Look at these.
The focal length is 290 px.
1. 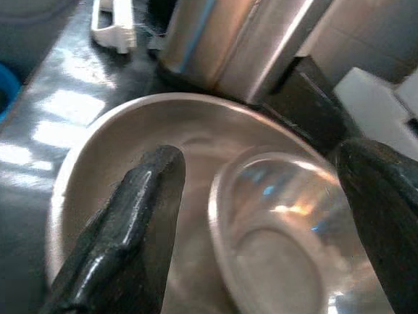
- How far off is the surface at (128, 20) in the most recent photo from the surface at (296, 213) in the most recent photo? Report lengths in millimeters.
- Roughly 218 mm.
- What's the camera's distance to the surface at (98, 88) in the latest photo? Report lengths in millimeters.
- It's about 218 mm away.
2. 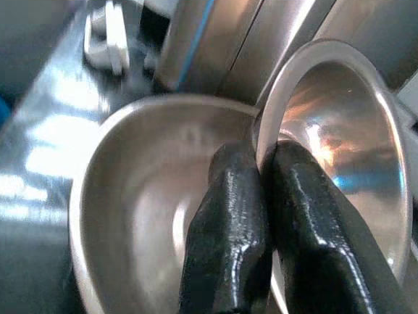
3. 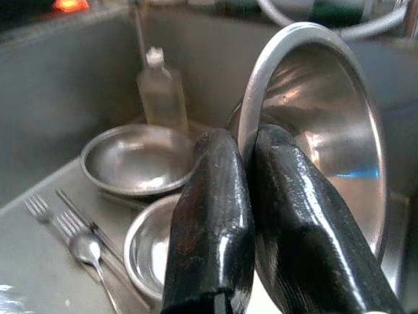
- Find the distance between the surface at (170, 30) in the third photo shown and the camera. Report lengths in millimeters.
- The surface at (170, 30) in the third photo shown sits about 504 mm away.
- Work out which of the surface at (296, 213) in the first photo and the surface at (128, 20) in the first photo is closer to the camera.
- The surface at (296, 213) in the first photo is closest.
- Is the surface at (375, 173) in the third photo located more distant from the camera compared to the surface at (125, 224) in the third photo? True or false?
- false
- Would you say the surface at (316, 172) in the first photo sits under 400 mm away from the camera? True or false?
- true
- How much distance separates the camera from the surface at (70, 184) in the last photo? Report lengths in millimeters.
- The camera is 483 mm from the surface at (70, 184) in the last photo.
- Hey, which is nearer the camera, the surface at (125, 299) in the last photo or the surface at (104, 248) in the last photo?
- The surface at (125, 299) in the last photo is in front.
